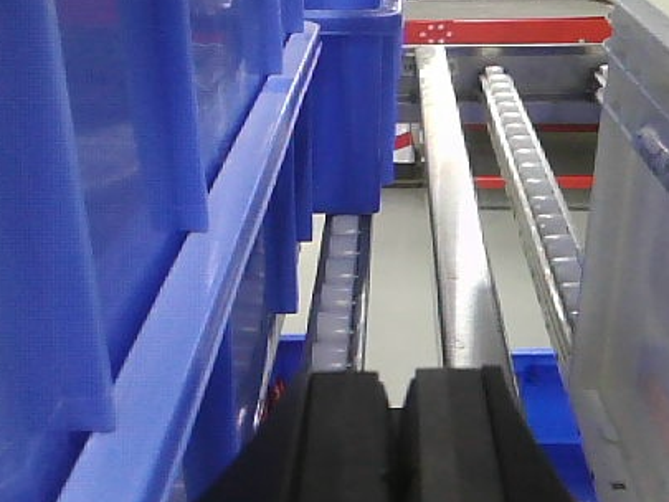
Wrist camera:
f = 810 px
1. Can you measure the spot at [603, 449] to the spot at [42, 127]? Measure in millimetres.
337 mm
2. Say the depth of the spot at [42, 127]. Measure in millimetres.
154 mm
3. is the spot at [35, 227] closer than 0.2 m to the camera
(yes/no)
yes
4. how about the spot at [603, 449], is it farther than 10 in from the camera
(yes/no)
yes
